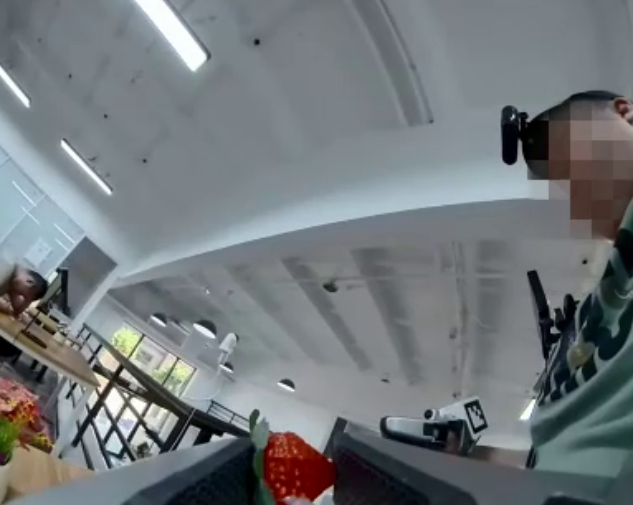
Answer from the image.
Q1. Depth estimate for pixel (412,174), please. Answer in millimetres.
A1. It's roughly 1457 millimetres from the lens.

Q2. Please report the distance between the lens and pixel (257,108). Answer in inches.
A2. 103.0 inches from the camera.

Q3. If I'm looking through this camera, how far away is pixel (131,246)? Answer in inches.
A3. 175.0 inches.

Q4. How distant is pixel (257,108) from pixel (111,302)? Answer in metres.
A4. I get 6.985 metres.

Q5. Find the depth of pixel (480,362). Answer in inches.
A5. The camera is 150.3 inches from pixel (480,362).

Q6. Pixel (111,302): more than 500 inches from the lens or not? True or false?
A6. false

